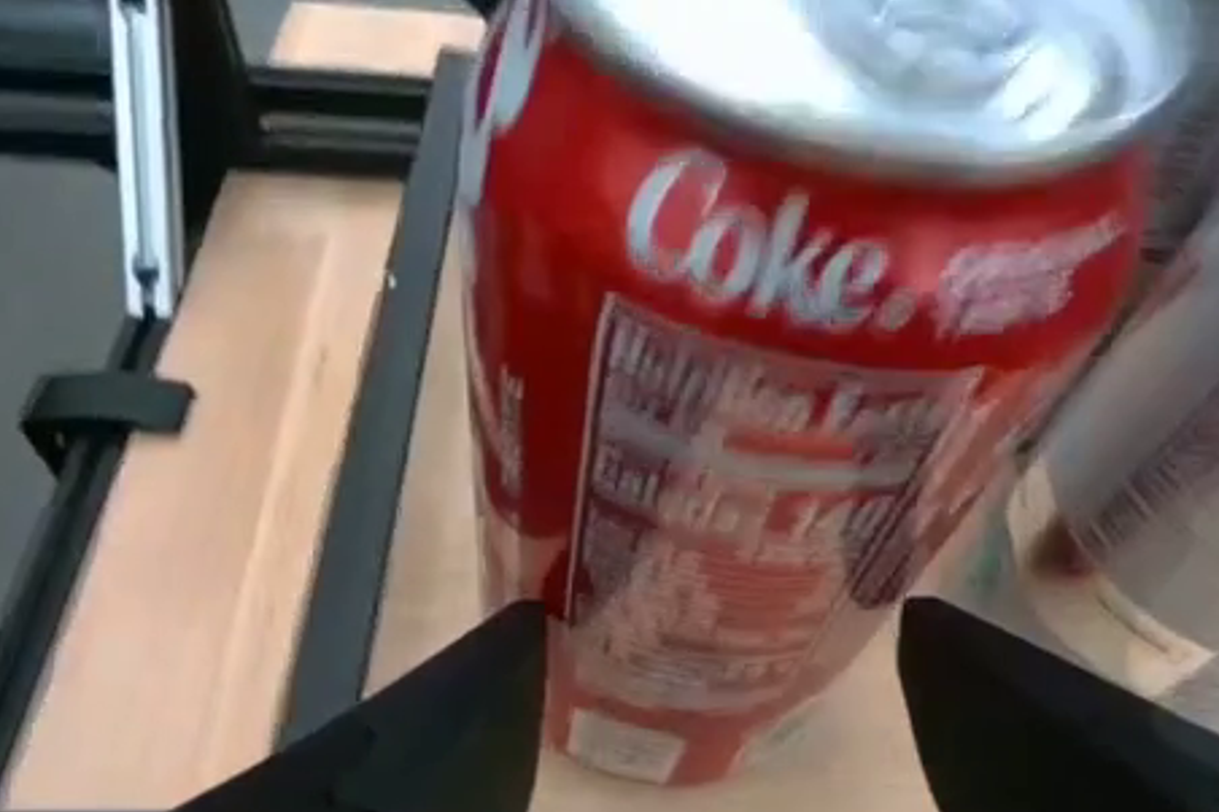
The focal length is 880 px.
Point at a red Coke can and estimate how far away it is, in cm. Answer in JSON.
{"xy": [794, 395], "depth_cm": 7.2}
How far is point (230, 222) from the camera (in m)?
0.431
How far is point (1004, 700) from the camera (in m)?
0.079
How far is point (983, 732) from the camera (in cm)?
8.4
